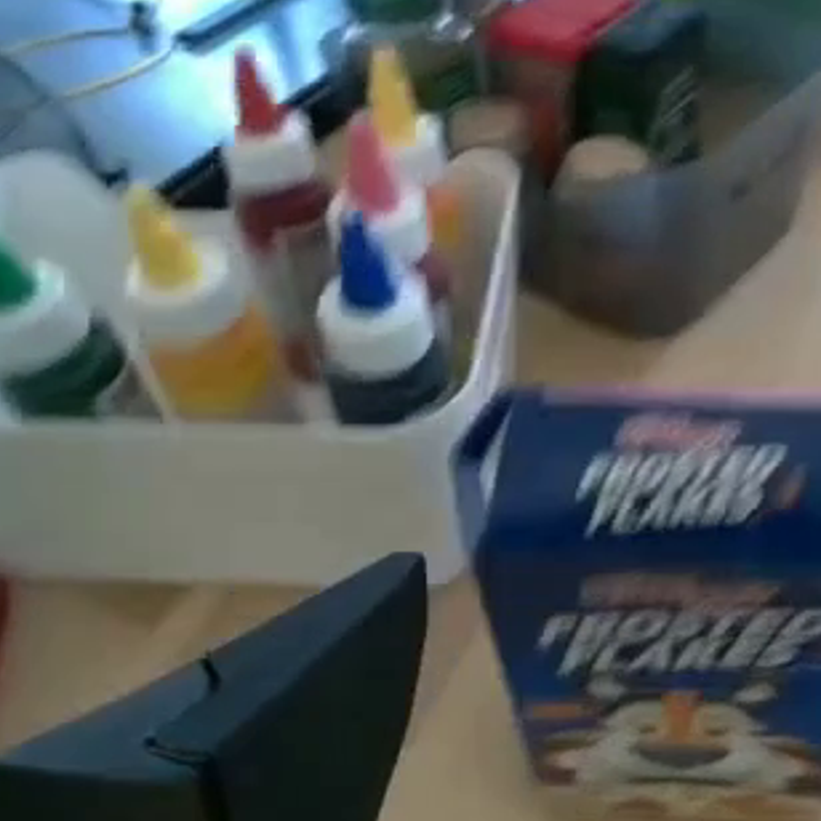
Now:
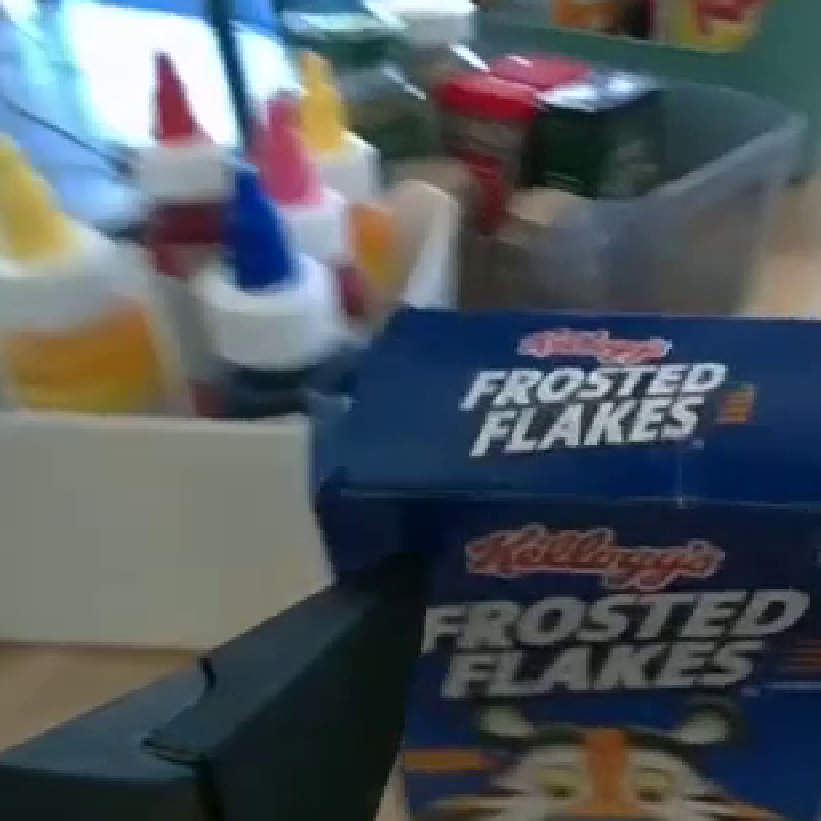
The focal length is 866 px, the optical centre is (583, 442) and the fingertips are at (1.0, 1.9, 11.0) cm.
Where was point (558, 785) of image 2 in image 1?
[644, 725]
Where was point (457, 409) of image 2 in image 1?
[576, 489]
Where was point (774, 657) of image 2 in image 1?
[812, 648]
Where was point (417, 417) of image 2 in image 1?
[546, 496]
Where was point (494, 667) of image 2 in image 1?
[598, 653]
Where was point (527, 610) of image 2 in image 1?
[625, 618]
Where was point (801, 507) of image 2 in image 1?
out of view
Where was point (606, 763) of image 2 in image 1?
[681, 712]
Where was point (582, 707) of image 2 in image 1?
[665, 678]
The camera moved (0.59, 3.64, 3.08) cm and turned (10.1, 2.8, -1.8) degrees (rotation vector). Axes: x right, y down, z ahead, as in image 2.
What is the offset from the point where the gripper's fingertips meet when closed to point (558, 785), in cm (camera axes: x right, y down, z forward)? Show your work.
In image 1: (644, 725)
Lens distortion: small
Corrected for the turn = (644, 725) rotated by (-10.1, -2.8, 1.8) degrees = (592, 907)
Disparity in y = 907 - 785 = 122 px
Pixels from centre = 907 - 442 = 465 px
Depth = (focal length · move down - pixels from centre · move ahead) / disparity = (866 · 3.64 - 465 · 3.08) / 122 = (3152.24 - 1432.2) / 122 = 1720.04 / 122 = 14.1 cm
Right of the camera = (x - centre x) · depth / focal length = (558 - 583) · 14.1 / 866 = -0.4 cm
Down from the camera = (y - centre y) · depth / focal length = (785 - 442) · 14.1 / 866 = 5.6 cm
From the fingertips = (right, down, depth) - fingertips = (-0.4, 5.6, 14.1) - (1.0, 1.9, 11.0) = (-1.4, 3.7, 3.1) cm
Is that point where the fingertips would close? no
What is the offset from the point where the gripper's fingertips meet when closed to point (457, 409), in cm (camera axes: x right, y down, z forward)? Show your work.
In image 1: (576, 489)
Lens distortion: small
Corrected for the turn = (576, 489) rotated by (-10.1, -2.8, 1.8) degrees = (529, 645)
Disparity in y = 645 - 409 = 236 px
Pixels from centre = 645 - 442 = 203 px
Depth = (focal length · move down - pixels from centre · move ahead) / disparity = (866 · 3.64 - 203 · 3.08) / 236 = (3152.24 - 625.24) / 236 = 2527 / 236 = 10.7 cm
Right of the camera = (x - centre x) · depth / focal length = (457 - 583) · 10.7 / 866 = -1.6 cm
Down from the camera = (y - centre y) · depth / focal length = (409 - 442) · 10.7 / 866 = -0.4 cm
From the fingertips = (right, down, depth) - fingertips = (-1.6, -0.4, 10.7) - (1.0, 1.9, 11.0) = (-2.6, -2.3, -0.3) cm
Is that point where the fingertips would close? no
